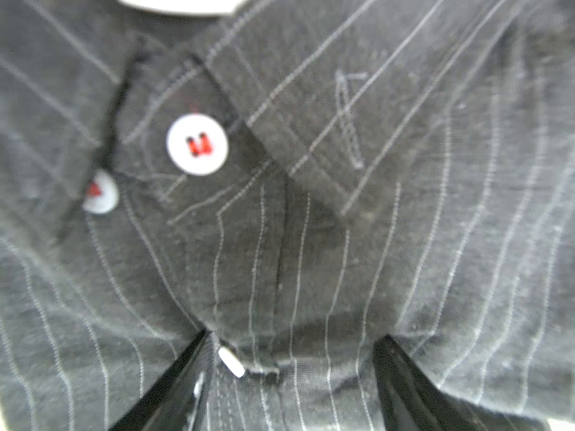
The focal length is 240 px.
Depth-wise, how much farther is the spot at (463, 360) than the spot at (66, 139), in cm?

about 2.1 cm

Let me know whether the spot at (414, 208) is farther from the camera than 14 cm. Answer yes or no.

no

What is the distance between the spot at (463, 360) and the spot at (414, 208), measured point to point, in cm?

about 5.9 cm

